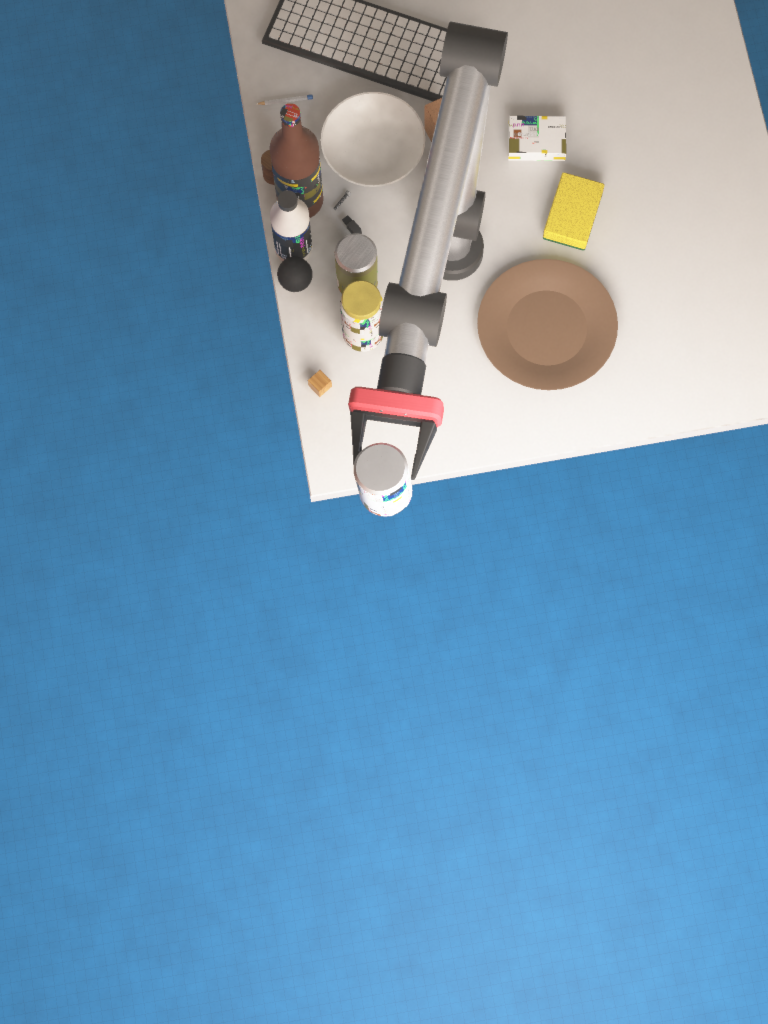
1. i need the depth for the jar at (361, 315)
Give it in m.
around 3.10 m
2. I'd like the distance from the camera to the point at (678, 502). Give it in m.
around 4.01 m
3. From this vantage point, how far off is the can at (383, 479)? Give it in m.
around 2.73 m
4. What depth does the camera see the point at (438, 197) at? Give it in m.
around 2.82 m
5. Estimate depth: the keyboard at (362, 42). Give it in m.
around 3.38 m
